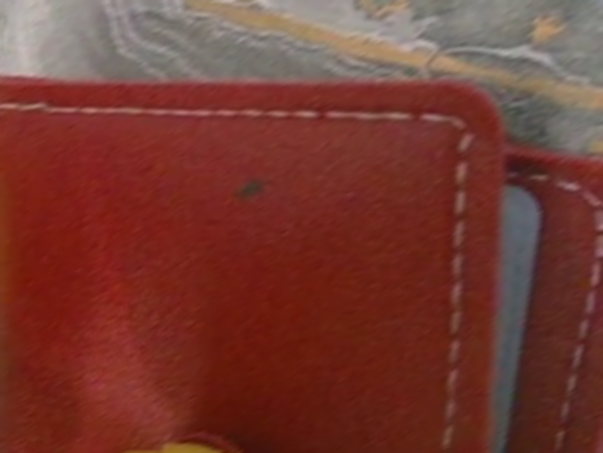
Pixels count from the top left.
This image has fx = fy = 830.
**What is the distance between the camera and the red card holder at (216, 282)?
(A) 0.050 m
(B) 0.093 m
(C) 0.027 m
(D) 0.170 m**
B

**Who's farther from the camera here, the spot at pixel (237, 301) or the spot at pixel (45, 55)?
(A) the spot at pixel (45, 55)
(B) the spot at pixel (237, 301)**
A

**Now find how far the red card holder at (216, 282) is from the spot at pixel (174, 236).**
0.007 m

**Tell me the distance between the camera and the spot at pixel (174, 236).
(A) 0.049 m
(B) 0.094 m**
B

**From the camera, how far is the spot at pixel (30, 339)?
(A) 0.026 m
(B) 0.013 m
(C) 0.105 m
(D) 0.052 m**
C

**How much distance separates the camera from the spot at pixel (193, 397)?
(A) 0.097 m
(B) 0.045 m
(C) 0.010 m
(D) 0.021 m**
A

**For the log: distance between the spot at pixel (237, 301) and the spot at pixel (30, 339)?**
0.032 m

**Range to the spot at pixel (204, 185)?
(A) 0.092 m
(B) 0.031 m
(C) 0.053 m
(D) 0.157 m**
A

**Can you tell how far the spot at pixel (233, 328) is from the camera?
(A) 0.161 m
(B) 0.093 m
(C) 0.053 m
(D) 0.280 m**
B

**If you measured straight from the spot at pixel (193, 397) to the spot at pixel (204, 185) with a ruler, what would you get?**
0.025 m

